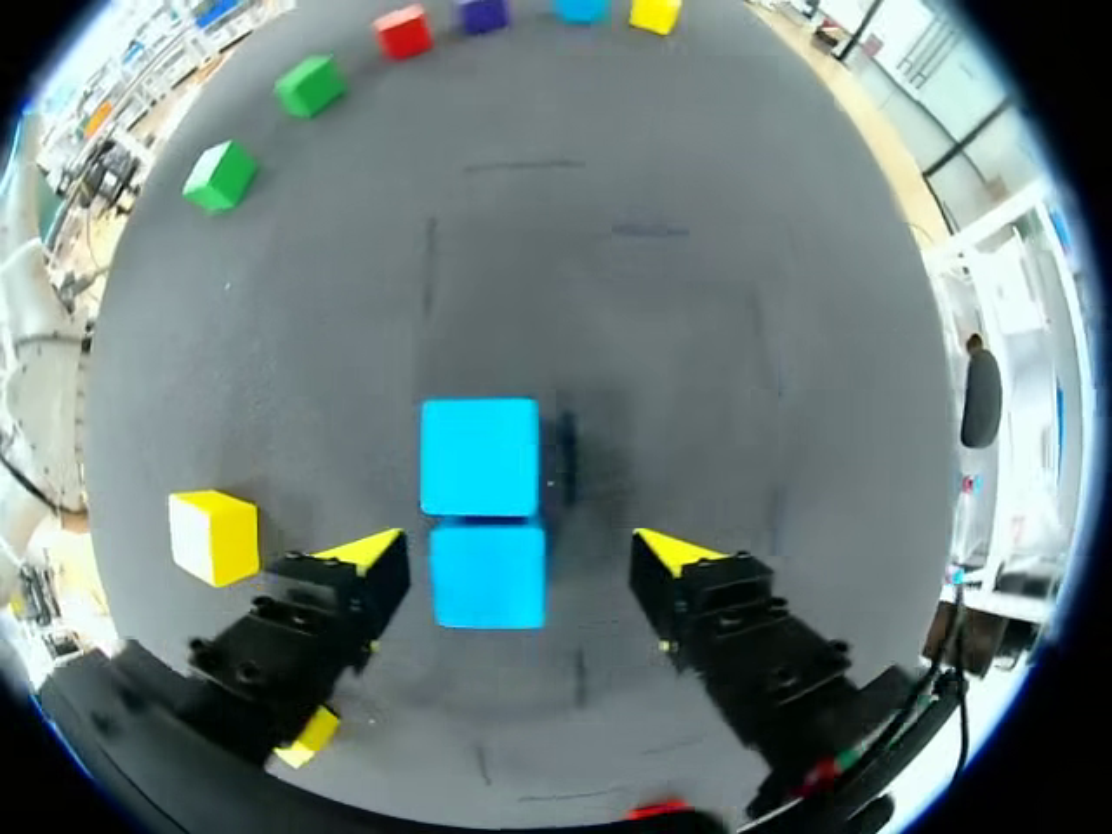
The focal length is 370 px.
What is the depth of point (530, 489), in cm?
9.1
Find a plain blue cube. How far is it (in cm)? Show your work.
Position in the image: (480, 443)
Opposite edges: (421, 457), (539, 457)
Apparent size = 539 - 421 = 118 px
Actual size ≈ 3.1 cm
Distance from the camera = focal length * actual size / apparent size = 370 * 3.1 / 118 = 9.7 cm
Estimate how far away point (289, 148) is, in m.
0.139
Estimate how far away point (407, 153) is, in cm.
13.5
